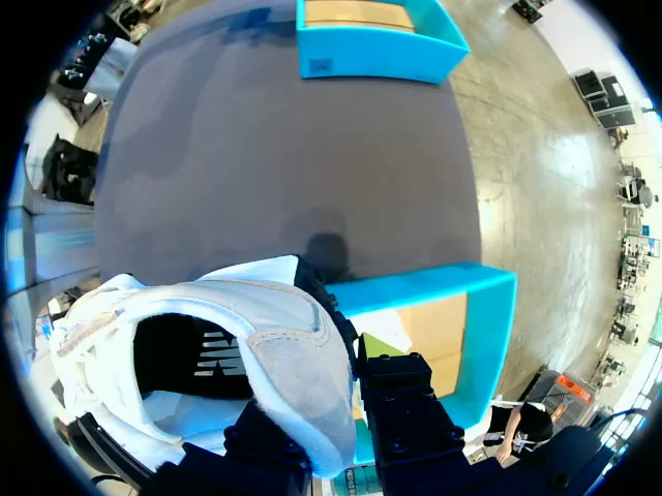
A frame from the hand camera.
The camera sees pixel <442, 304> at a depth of 0.402 meters.
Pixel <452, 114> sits 0.360 meters from the camera.
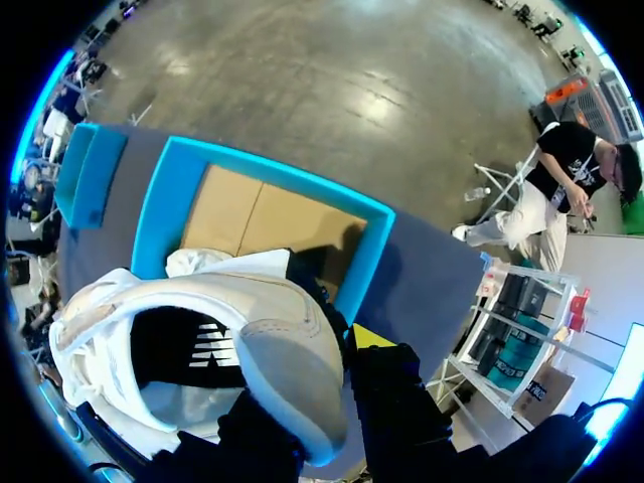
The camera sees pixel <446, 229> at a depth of 1.238 meters.
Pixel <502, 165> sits 1.245 meters from the camera.
